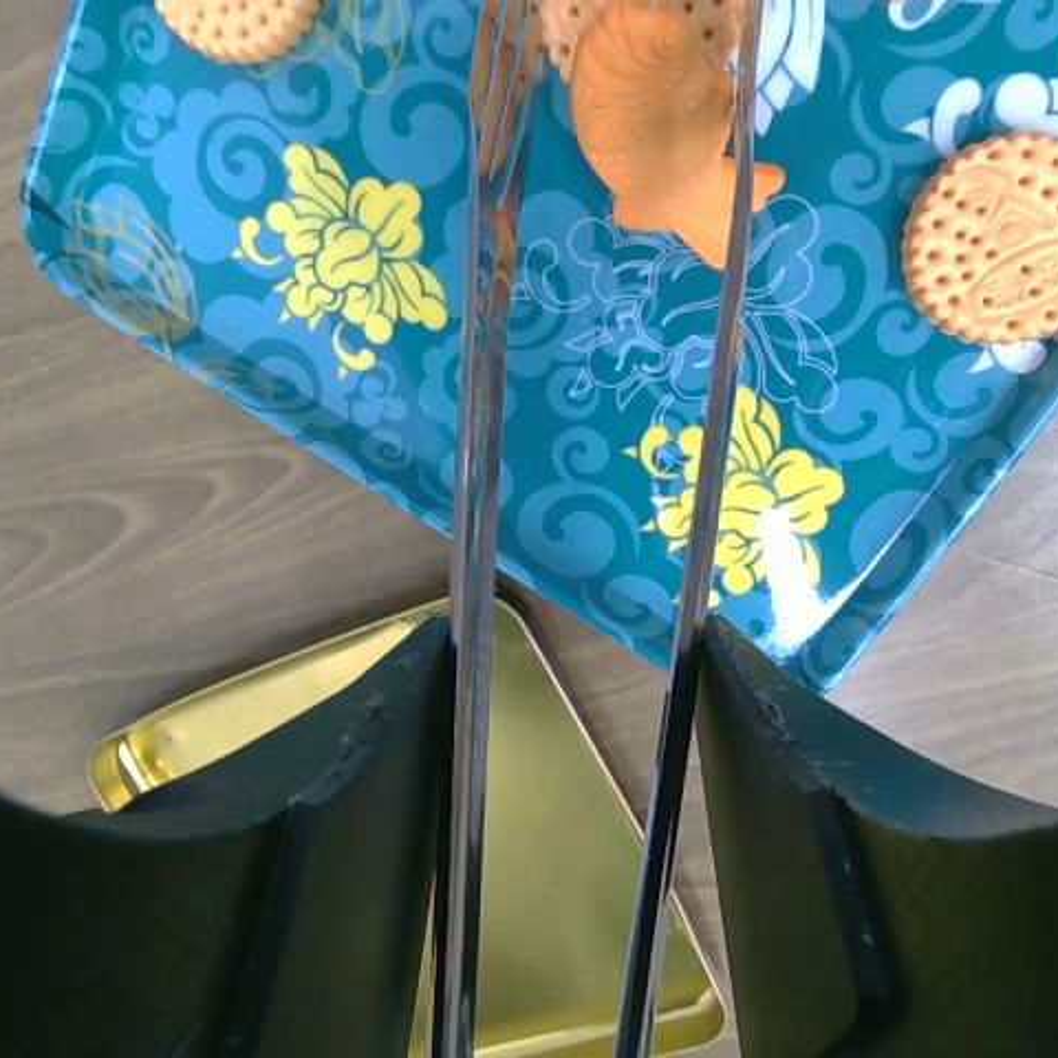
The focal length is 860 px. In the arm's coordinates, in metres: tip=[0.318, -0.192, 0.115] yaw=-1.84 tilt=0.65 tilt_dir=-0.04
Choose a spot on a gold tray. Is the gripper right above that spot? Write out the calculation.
Gold tray: at (565, 838)
Going straight down, the gripper lands at: (638, 513)
Offset right in the image ≈ -0.024 m
Offset up in the image ≈ -0.111 m
Image right, in the arm's axes = (cos(yaw), sin(yaw)) = (cos(-1.84), sin(-1.84)) = (-0.266, -0.964)
Image up, in the arm's axes = (-sin(yaw), cos(yaw)) = (0.964, -0.266)
Move = offset right × image right + offset up × image up = -0.024 × (-0.266, -0.964) + (-0.111) × (0.964, -0.266) = (-0.101, 0.053) m
Target = tip + move = (0.318, -0.192) + (-0.101, 0.053) = (0.217, -0.139) m
Distance to move = √((-0.101)² + 0.053²) = 0.114 m
Lined up (within 0.02 m)? 0.114 ≥ 0.02, so no
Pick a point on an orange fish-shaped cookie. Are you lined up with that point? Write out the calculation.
Orange fish-shaped cookie: at (653, 109)
Going straight down, the gripper lands at: (638, 513)
Offset right in the image ≈ 0.006 m
Offset up in the image ≈ 0.097 m
Image right, in the arm's axes = (cos(yaw), sin(yaw)) = (cos(-1.84), sin(-1.84)) = (-0.266, -0.964)
Image up, in the arm's axes = (-sin(yaw), cos(yaw)) = (0.964, -0.266)
Move = offset right × image right + offset up × image up = 0.006 × (-0.266, -0.964) + 0.097 × (0.964, -0.266) = (0.092, -0.032) m
Target = tip + move = (0.318, -0.192) + (0.092, -0.032) = (0.410, -0.224) m
Distance to move = √(0.092² + (-0.032)²) = 0.097 m
Lined up (within 0.02 m)? 0.097 ≥ 0.02, so no
